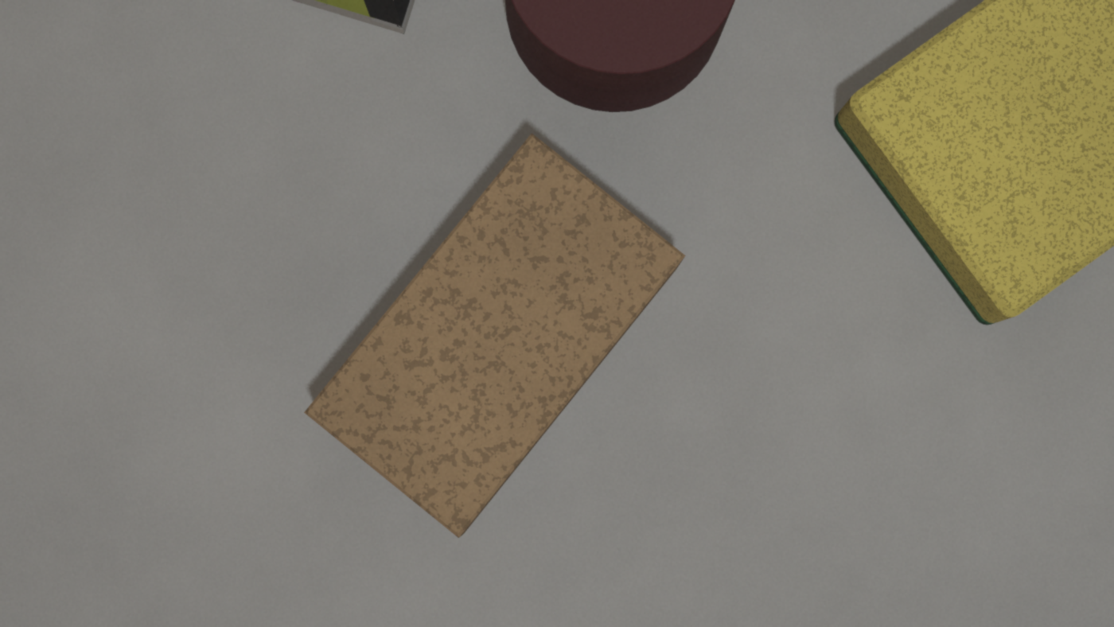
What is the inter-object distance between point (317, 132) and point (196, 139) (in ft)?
0.110

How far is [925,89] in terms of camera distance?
19.87 inches

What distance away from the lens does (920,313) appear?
0.531 m

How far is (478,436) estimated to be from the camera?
19.32 inches

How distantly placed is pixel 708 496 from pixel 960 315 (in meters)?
0.086

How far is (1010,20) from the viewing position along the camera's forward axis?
0.507 metres

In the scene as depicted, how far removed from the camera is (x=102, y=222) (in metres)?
0.531

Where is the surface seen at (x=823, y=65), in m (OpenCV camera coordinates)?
(0.075, -0.069, 0.536)

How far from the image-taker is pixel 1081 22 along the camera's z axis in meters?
0.507

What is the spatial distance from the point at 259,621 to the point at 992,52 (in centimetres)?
24.9

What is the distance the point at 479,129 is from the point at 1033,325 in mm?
163

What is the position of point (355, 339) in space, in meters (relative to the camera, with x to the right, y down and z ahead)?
(-0.056, 0.007, 0.529)

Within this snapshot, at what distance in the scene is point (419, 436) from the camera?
1.609 feet

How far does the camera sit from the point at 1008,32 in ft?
1.661

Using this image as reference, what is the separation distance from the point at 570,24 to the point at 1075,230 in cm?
14.3

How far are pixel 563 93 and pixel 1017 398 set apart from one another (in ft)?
0.493

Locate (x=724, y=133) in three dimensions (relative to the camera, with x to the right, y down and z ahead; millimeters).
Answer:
(47, -50, 534)

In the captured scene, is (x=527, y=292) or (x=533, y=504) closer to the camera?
(x=527, y=292)

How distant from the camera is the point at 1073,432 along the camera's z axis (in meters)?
0.528

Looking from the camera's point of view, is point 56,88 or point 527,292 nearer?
point 527,292
